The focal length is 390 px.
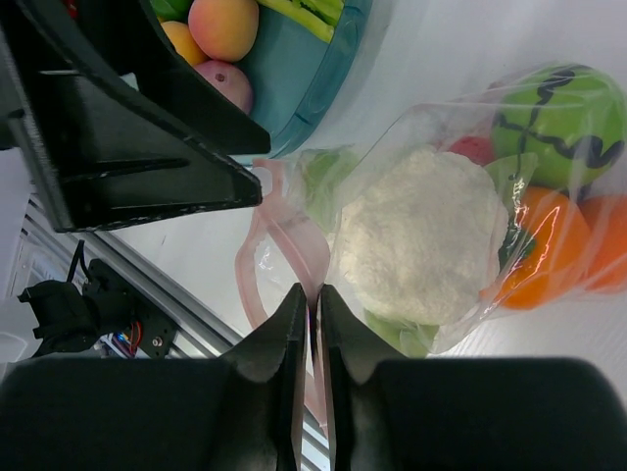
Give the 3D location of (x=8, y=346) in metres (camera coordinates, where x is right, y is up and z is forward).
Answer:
(-0.337, -0.117, 0.414)

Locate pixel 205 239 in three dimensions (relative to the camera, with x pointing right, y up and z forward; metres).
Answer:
(-0.150, 0.000, 0.512)

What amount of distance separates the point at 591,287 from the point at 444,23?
0.903 ft

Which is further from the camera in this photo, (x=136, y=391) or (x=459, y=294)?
(x=459, y=294)

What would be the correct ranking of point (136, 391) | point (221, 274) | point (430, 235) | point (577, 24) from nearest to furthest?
point (136, 391) < point (430, 235) < point (577, 24) < point (221, 274)

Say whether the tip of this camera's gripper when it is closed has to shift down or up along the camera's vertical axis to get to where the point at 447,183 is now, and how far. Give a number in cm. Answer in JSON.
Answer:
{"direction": "up", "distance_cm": 5.0}

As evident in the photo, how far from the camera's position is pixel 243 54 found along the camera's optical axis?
44.5 centimetres

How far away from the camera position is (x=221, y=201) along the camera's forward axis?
0.577 feet

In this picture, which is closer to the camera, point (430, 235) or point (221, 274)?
point (430, 235)

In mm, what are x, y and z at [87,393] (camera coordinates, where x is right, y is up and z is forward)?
(-20, -13, 32)

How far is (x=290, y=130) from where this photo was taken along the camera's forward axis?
35.8 centimetres

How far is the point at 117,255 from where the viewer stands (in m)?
0.594

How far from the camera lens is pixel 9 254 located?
708mm

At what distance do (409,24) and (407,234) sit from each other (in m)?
0.281

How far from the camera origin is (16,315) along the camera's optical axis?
0.429 m

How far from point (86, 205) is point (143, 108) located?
1.94 inches

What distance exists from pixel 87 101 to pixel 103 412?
15.3cm

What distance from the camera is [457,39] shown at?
0.365 metres

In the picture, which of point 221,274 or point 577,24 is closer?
point 577,24

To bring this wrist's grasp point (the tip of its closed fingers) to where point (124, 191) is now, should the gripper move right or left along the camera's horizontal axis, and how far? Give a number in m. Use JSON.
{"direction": "left", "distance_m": 0.083}

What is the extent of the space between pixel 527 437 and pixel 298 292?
10.6cm

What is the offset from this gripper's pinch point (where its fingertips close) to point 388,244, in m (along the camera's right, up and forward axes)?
(0.040, 0.017, 0.060)

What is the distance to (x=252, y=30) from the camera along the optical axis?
43.0cm

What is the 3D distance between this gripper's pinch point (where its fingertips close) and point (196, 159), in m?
0.075

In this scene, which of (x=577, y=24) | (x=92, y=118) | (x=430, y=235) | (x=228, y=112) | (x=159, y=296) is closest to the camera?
(x=92, y=118)

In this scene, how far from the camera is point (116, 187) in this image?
167 mm

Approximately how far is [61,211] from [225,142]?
0.114 meters
